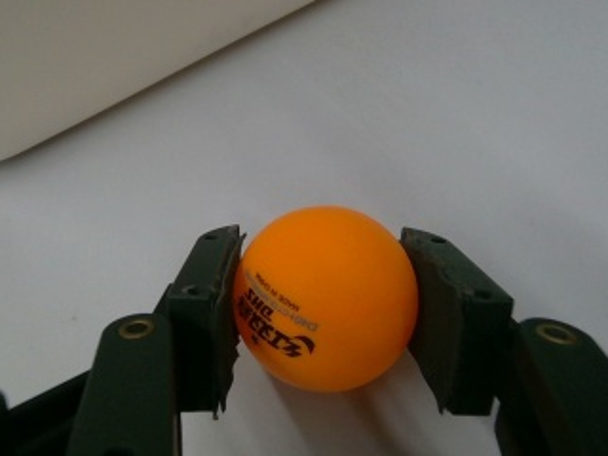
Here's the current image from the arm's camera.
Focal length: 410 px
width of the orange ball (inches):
1.3
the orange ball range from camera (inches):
2.5
